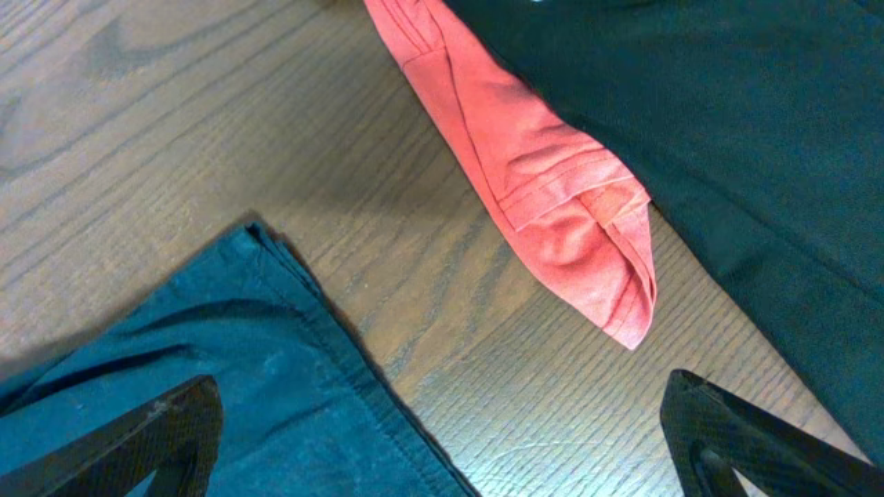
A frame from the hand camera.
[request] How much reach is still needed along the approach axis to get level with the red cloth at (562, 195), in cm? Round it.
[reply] Roughly 13 centimetres.
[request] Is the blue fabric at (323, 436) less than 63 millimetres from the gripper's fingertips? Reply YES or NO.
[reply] NO
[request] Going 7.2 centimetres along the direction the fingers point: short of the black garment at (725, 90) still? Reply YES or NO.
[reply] YES
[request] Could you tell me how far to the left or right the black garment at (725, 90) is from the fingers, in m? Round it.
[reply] For the black garment at (725, 90): 0.15 metres to the right.
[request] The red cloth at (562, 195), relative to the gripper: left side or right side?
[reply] That's right.
